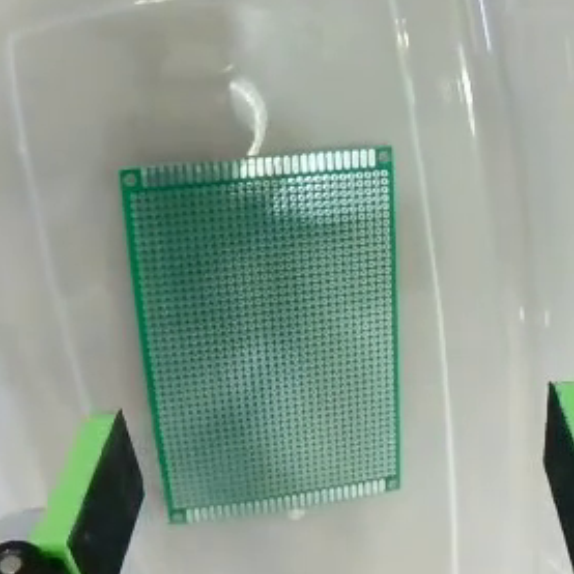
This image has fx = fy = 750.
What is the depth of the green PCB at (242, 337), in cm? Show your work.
Real size ≈ 8.0 cm
Edges: (142, 347), (396, 323)
Size in the image = √((396 - 142)² + (347 - 323)²) = 255 px
Depth = focal length · real size / size in the image = 750 · 8.0 / 255 = 23.5 cm
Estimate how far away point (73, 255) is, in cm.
21.5
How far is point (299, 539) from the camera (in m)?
0.251
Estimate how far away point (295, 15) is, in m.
0.213
